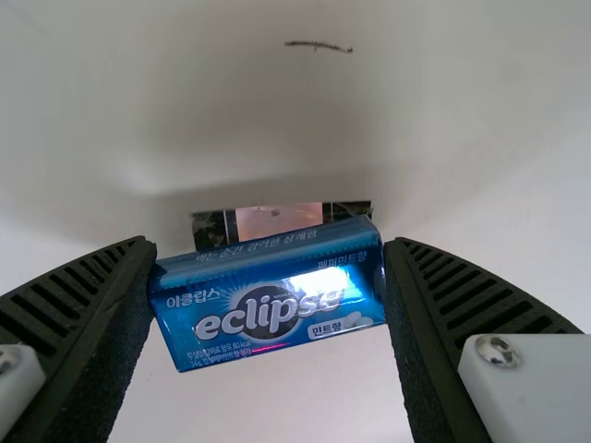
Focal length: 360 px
Depth estimate for point (x=66, y=246), please. Use centimetres.
13.3 cm
Depth of point (x=287, y=384) minus depth of point (x=572, y=353)? Use centimetres.
10.4 cm
I want to know how far point (x=312, y=62) is from the camera. Use centimetres.
11.6 cm
